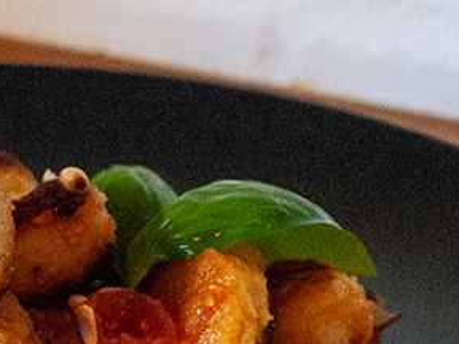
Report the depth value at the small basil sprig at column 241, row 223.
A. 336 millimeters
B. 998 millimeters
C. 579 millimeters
C. 579 millimeters

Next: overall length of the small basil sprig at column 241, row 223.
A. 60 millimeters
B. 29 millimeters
A. 60 millimeters

